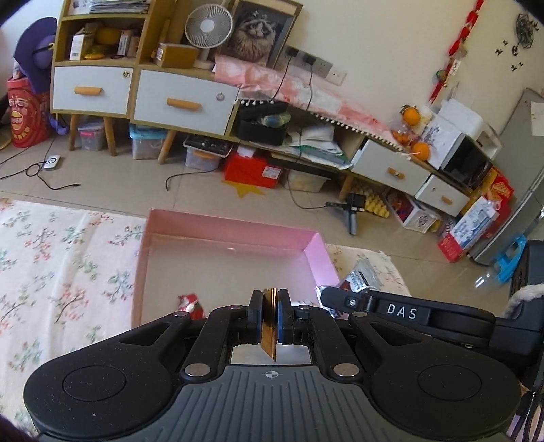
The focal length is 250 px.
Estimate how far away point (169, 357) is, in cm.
6.7
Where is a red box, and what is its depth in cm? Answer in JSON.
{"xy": [254, 171], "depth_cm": 103.2}
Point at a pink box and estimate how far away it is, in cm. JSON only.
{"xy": [220, 260], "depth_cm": 33.7}
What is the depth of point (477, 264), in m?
1.572
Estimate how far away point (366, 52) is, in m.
0.925
